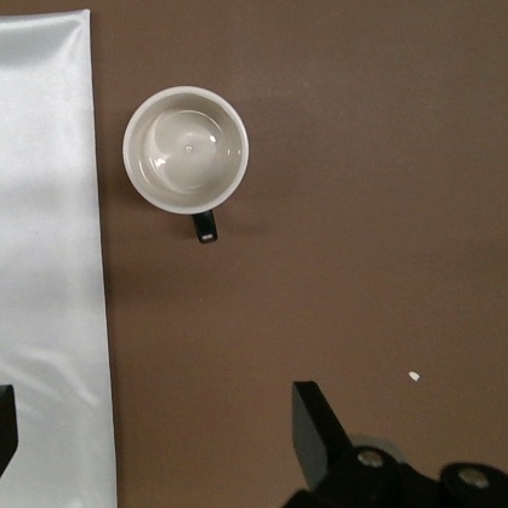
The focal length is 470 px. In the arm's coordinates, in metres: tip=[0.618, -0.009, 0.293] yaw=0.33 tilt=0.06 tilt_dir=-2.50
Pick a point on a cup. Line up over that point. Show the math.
Cup: pixel (187, 137)
Going straight down, the gripper lands at: (189, 240)
Gap right in the picture ≈ 0.000 m
Gap up in the picture ≈ 0.096 m
Picture right, in the arm's axes = (cos(yaw), sin(yaw)) = (cos(0.33), sin(0.33)) = (0.946, 0.324)
Picture up, in the arm's axes = (-sin(yaw), cos(yaw)) = (-0.324, 0.946)
Move = gap right × picture right + gap up × picture up = 0.000 × (0.946, 0.324) + 0.096 × (-0.324, 0.946) = (-0.031, 0.091) m
New position = tip + move = (0.618, -0.009) + (-0.031, 0.091) = (0.587, 0.082) m
Distance to move = √((-0.031)² + 0.091²) = 0.096 m
Lined up already (within 0.02 m)? 0.096 ≥ 0.02, so no
